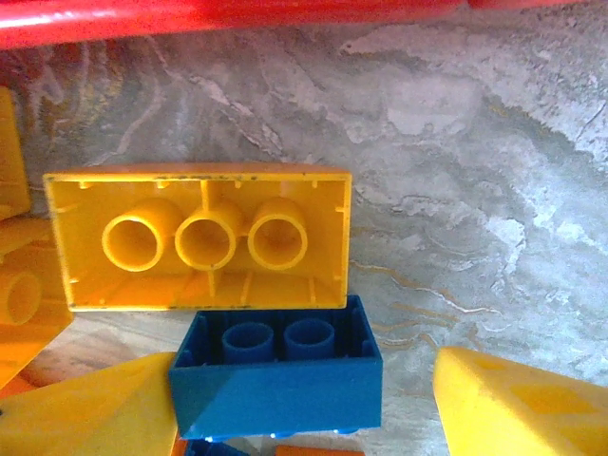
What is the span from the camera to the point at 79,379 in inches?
2.96

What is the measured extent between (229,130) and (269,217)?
3.1 centimetres

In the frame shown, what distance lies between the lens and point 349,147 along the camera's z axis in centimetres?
9.9

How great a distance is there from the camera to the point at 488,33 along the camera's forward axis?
9.2cm

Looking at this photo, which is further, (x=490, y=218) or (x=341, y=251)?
(x=490, y=218)

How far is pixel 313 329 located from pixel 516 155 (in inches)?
2.86

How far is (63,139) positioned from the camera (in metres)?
0.096

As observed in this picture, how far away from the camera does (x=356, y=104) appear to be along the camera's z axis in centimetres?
9.6

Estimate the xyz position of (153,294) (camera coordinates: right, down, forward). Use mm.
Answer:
(-36, 16, 87)

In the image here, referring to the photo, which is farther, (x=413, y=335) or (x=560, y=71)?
(x=413, y=335)

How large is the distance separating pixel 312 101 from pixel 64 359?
108mm

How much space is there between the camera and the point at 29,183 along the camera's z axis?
0.324 ft

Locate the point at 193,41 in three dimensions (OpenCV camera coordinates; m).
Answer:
(-0.028, -0.046, 0.091)

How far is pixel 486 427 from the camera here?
6.8 cm

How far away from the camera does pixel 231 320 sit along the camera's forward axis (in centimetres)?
10.0

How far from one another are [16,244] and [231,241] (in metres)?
0.050
